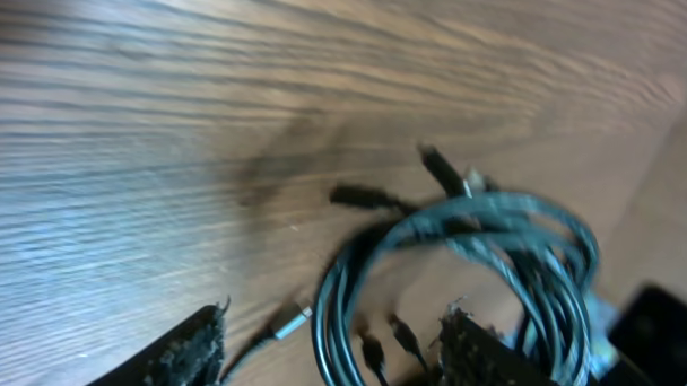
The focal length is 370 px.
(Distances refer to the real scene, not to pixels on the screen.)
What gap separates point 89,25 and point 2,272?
3.59 inches

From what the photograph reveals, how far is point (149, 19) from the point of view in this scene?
0.120 m

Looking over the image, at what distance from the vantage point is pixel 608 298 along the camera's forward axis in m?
0.769

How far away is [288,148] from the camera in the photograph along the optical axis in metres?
0.176

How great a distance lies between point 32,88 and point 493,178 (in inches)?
12.12

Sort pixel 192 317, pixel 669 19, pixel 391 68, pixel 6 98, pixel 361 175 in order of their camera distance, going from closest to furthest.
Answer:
pixel 192 317, pixel 6 98, pixel 391 68, pixel 361 175, pixel 669 19

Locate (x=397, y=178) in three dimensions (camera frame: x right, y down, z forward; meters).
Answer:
(0.035, -0.009, 0.238)

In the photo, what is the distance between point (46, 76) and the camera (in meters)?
0.110

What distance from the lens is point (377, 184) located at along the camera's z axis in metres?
0.229

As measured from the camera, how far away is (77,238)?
0.136m

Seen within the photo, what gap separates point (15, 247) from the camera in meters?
0.125

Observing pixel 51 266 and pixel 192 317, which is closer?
pixel 192 317

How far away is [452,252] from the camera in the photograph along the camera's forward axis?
0.336 meters

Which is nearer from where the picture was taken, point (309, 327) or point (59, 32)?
point (59, 32)

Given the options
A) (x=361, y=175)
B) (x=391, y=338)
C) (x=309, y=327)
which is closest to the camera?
(x=361, y=175)

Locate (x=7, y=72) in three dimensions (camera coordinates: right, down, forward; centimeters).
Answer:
(-9.8, -3.5, 10.5)

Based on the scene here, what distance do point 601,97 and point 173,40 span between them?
42.3 cm

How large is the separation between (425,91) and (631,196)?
682 millimetres

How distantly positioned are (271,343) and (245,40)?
0.184 metres

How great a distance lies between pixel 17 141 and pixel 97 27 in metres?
0.044

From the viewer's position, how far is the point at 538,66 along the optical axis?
282 millimetres

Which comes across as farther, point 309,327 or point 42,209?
point 309,327

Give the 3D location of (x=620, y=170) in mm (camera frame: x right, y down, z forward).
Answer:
(423, -34, 562)
